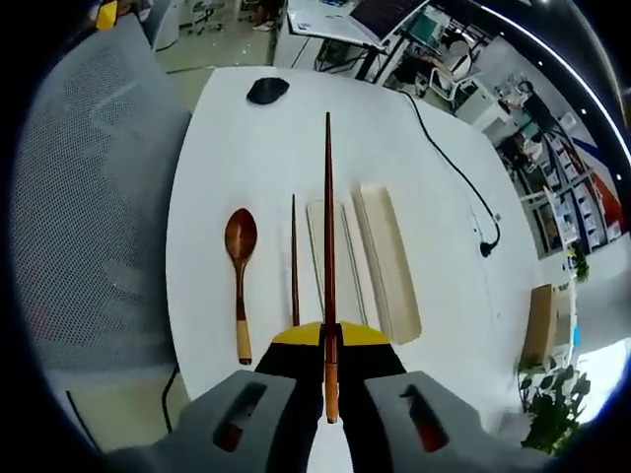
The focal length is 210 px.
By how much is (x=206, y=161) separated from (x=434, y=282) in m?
0.420

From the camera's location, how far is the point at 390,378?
5.7 centimetres

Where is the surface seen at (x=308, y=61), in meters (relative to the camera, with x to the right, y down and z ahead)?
(-0.194, -1.772, 1.651)

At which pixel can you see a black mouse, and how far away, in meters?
(267,90), 0.332 meters

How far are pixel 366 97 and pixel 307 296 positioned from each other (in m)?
0.510

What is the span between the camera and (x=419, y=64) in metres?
1.653

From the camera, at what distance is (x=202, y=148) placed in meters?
0.274

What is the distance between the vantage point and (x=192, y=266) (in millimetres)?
215

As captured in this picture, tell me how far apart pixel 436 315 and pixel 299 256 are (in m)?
0.248

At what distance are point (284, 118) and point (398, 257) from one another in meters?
0.316

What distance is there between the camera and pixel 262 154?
30.4 cm

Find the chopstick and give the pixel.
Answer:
(327,227)

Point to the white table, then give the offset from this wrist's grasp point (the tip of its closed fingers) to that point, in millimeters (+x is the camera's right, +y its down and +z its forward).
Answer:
(217, 148), offset (-185, -187, 154)

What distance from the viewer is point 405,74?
1.841 meters

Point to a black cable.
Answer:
(455, 169)

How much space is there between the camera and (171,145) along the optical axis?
29.1cm

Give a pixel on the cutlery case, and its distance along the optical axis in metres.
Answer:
(347, 264), 0.280 metres

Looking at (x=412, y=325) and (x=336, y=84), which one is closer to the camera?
(x=412, y=325)

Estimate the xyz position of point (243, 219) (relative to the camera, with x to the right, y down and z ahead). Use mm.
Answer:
(-101, -14, 239)

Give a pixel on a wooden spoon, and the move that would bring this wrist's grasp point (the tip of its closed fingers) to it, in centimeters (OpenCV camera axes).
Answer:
[238,274], offset (-11.4, -0.4, 9.7)

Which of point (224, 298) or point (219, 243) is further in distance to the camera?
point (219, 243)

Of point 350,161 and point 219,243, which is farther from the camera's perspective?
point 350,161

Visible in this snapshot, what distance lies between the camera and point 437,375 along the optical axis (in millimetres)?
256
